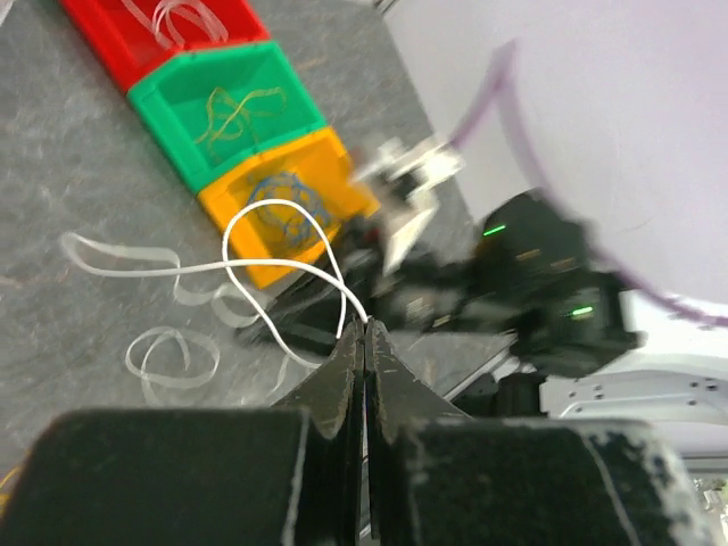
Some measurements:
Q1. How much distance separates the camera from the point at x=38, y=96?
A1. 0.418m

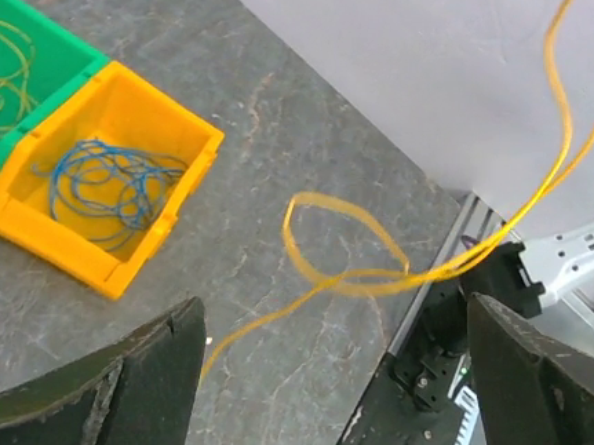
Q2. How much distance separates the camera from the point at x=557, y=104?
A2. 0.722m

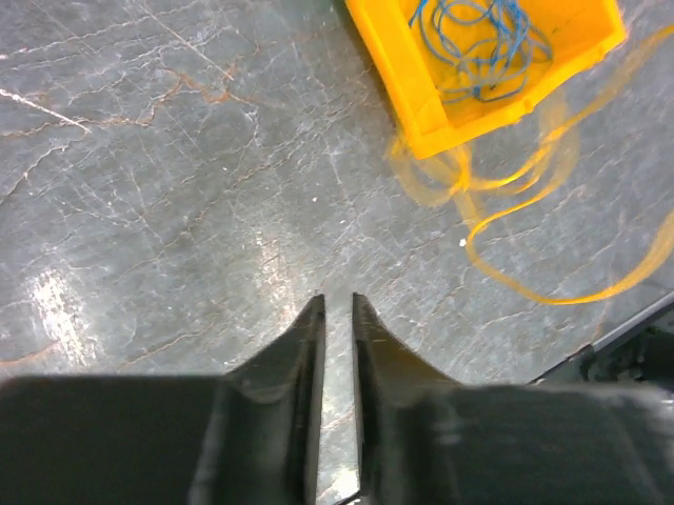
Q3. How much distance separates the camera from the point at x=242, y=23?
A3. 0.262m

